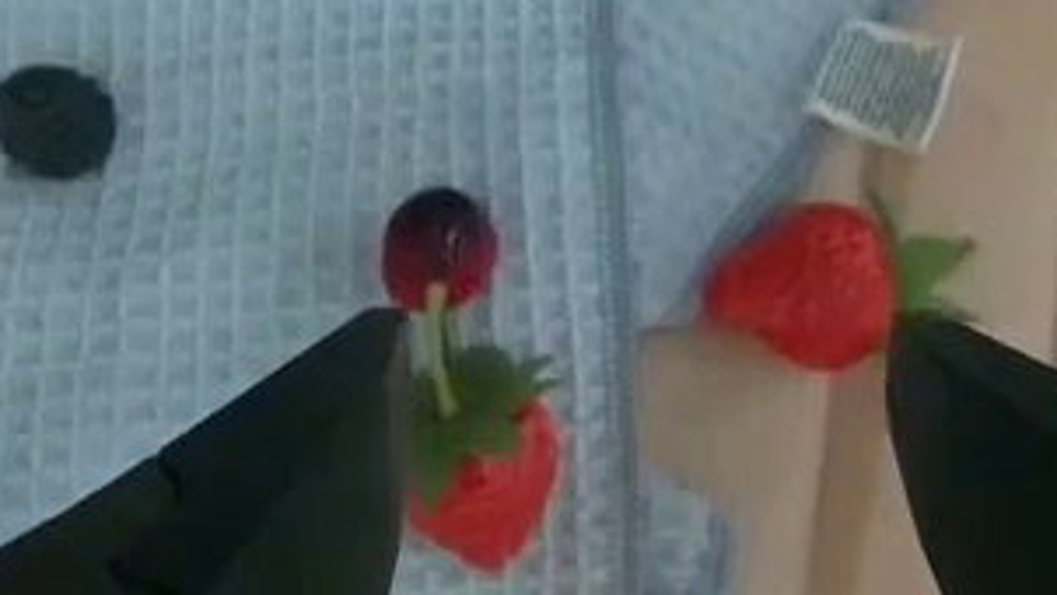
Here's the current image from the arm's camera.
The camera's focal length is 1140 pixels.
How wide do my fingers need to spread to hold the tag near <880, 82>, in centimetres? 2.7 cm
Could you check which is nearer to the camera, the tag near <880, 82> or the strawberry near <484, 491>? the strawberry
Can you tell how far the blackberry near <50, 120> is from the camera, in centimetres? 21.7 cm
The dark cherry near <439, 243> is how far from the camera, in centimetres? 20.7 cm
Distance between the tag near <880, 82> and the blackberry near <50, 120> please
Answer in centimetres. 16.4 cm
